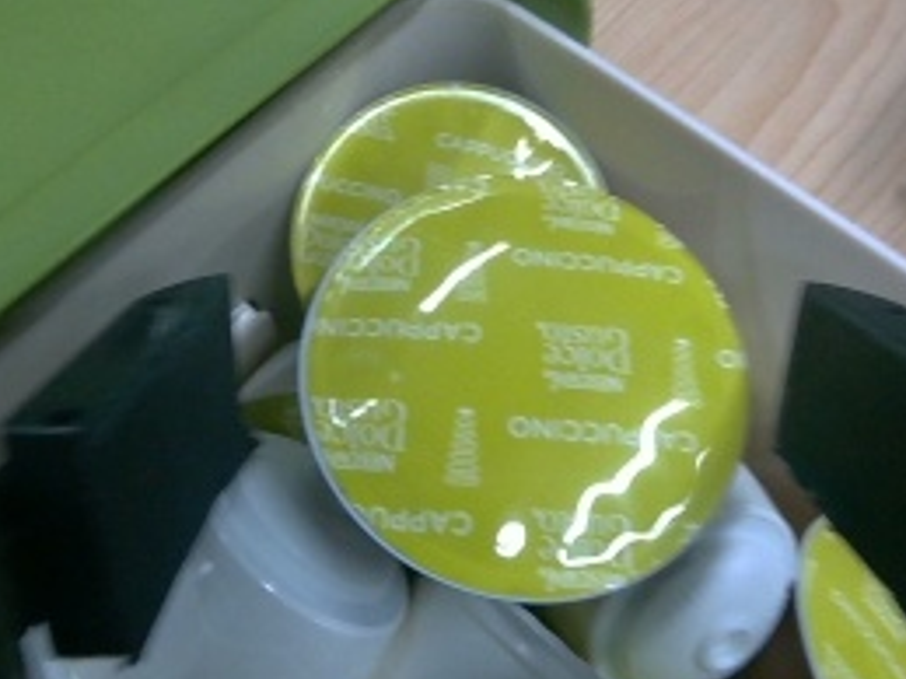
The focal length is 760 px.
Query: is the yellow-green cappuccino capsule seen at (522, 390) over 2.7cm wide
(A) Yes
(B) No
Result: (A) Yes
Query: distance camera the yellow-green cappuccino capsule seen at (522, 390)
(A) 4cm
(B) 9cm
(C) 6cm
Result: (B) 9cm
